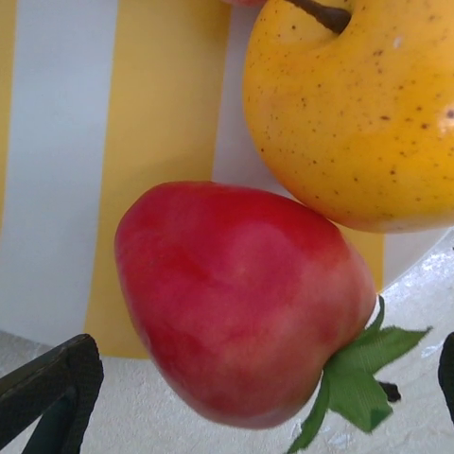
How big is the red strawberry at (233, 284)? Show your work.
True size ≈ 5.2 cm
Edges: (163, 376), (297, 202)
Apparent size = √((297 − 163)² + (376 − 202)²) = 220 px
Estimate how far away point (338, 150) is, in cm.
7.3
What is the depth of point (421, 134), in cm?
6.4
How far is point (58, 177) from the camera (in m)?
0.111
